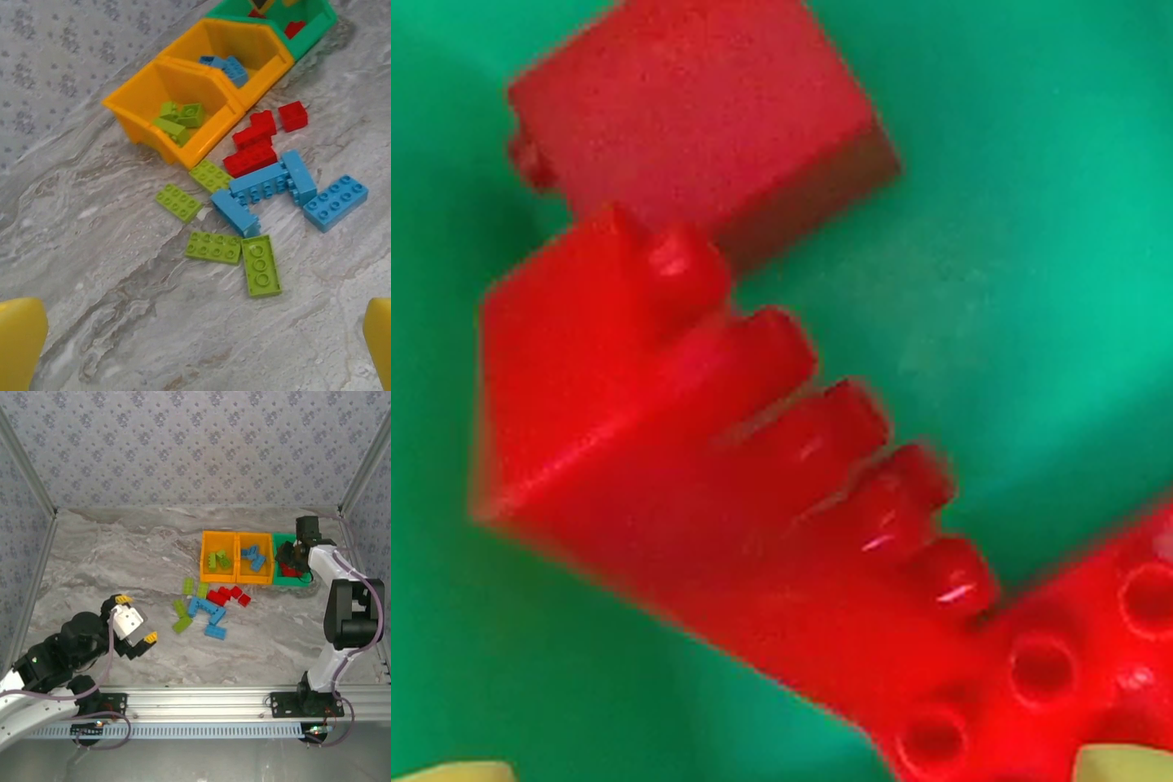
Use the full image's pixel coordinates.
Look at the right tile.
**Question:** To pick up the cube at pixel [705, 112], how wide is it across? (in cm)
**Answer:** roughly 3.8 centimeters

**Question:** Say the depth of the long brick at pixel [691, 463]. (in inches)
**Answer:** roughly 4.3 inches

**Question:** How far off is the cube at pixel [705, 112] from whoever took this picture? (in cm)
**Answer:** roughly 14.0 centimeters

